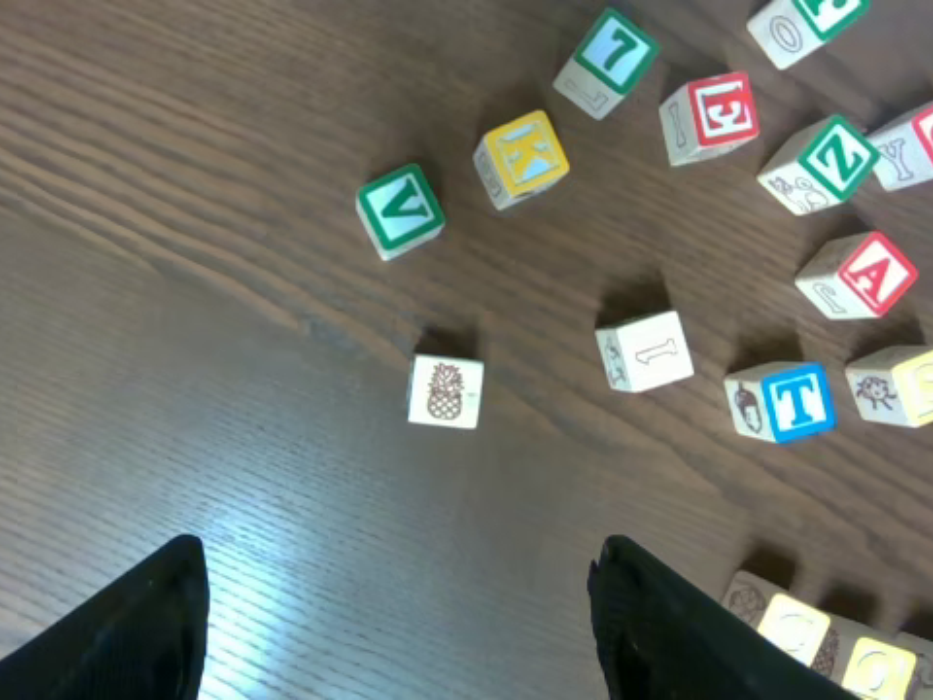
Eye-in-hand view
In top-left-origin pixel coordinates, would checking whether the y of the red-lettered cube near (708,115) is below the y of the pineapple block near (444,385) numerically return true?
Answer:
yes
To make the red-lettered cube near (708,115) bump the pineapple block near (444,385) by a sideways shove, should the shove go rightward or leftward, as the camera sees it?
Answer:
leftward
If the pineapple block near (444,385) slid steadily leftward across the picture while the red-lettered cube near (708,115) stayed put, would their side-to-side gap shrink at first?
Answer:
no
